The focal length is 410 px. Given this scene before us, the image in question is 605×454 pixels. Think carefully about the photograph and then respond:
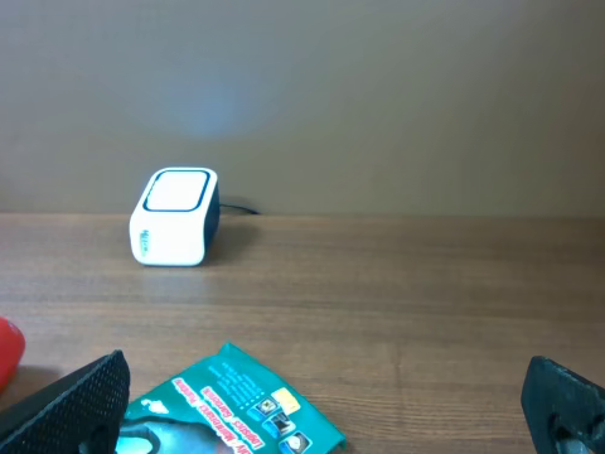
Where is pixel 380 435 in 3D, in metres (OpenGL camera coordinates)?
(0.055, -0.148, -0.286)

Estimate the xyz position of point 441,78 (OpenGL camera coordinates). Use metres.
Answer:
(0.191, 0.203, -0.548)

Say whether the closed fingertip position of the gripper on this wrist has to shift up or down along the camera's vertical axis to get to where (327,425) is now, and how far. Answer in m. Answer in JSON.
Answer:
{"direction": "down", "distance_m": 0.098}

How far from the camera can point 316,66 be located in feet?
1.809

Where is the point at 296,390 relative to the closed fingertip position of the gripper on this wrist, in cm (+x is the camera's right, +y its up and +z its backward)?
(-1.0, -9.6, -23.2)

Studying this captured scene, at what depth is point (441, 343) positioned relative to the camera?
37.1cm

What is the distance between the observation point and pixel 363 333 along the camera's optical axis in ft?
1.269

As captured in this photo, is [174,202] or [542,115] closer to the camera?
[174,202]

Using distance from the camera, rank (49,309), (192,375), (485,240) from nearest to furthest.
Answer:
(192,375)
(49,309)
(485,240)

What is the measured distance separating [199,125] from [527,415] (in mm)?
575

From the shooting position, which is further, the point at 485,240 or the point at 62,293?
the point at 485,240

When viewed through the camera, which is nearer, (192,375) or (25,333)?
(192,375)

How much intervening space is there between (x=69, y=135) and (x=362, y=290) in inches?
18.97

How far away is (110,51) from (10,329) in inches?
15.25

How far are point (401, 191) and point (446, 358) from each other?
0.319 meters

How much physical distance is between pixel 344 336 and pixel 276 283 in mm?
116

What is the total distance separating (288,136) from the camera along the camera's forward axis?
59.5 cm

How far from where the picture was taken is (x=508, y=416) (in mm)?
296

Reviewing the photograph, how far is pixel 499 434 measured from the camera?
282mm

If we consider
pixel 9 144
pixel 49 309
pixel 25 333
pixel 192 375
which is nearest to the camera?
pixel 192 375

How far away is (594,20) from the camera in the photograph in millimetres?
505

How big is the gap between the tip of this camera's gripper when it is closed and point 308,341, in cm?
29.2

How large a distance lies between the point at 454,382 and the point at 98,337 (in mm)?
321

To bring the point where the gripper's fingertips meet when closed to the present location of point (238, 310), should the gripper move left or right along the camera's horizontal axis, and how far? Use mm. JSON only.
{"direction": "left", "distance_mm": 70}

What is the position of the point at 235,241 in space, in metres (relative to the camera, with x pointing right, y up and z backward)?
(-0.091, -0.020, -0.567)

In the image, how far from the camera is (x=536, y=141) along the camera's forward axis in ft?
1.890

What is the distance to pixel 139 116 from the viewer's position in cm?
59.5
